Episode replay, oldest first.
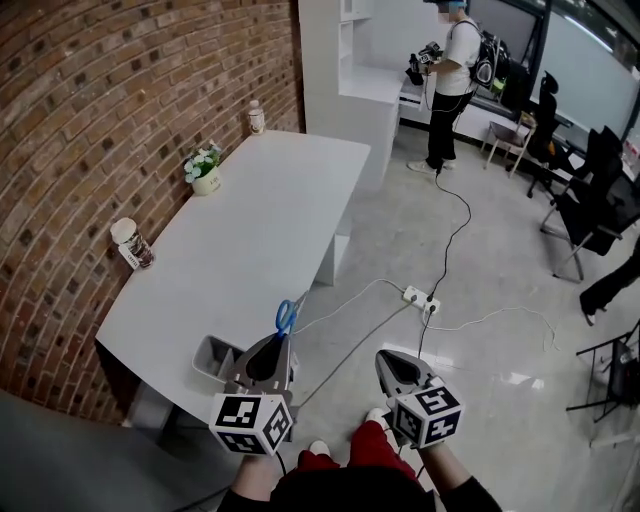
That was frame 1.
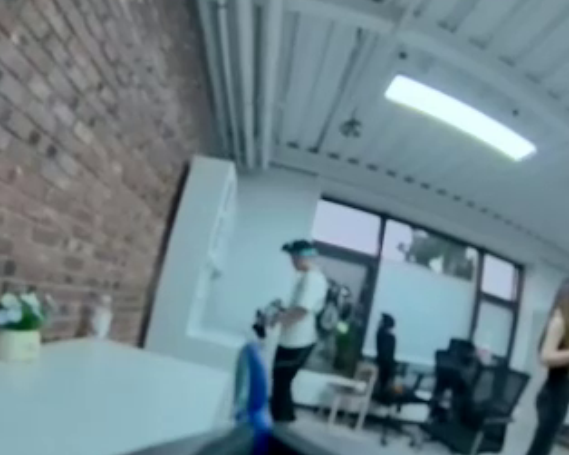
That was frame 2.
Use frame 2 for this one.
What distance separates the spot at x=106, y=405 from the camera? 1.4 ft.
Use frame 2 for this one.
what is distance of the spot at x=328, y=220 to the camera 11.2 ft.
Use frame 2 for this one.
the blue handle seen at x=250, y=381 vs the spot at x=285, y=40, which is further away The spot at x=285, y=40.
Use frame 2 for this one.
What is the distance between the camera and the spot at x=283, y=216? 9.8 ft.
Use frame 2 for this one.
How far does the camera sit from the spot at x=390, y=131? 8.7 ft.
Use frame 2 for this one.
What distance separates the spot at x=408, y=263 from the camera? 11.2 ft.
